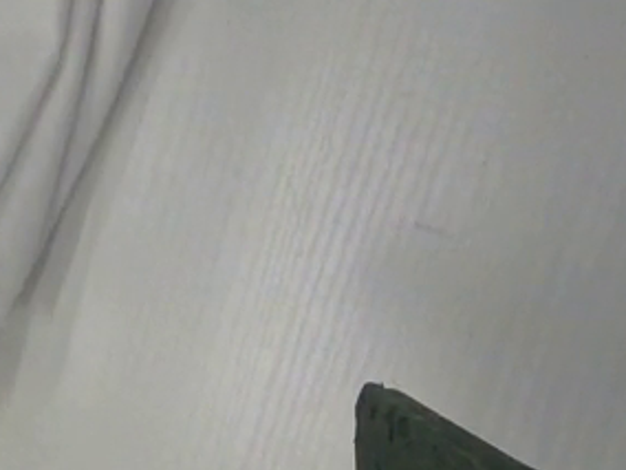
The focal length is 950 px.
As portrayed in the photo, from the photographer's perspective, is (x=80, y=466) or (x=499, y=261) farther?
(x=80, y=466)

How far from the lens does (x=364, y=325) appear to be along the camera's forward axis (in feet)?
0.753

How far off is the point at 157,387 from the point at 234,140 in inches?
2.74

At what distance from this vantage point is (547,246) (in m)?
0.213

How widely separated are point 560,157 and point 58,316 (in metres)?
0.139

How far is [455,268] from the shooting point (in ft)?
0.724

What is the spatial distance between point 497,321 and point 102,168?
11.0 centimetres

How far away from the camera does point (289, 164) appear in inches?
9.23

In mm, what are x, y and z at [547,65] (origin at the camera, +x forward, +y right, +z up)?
(211, 46, 34)

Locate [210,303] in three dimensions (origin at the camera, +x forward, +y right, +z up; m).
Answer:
(0.245, -0.027, -0.018)

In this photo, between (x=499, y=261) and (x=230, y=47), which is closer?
(x=499, y=261)

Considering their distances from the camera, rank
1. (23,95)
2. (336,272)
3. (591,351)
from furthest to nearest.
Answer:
(23,95)
(336,272)
(591,351)

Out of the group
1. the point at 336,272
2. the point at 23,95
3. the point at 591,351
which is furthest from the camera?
the point at 23,95

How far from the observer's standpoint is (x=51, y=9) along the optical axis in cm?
25.7

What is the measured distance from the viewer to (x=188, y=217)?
0.246 metres

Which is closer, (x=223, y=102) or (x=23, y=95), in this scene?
(x=223, y=102)

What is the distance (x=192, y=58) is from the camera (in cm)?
24.2

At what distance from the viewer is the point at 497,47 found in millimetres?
215

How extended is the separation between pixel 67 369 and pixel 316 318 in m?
0.079

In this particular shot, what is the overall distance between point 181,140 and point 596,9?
9.8cm

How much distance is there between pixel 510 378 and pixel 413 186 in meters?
0.047

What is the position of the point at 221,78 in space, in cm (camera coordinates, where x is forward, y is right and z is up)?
(24.0, -2.3, 3.9)

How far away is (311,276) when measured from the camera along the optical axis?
0.767 ft
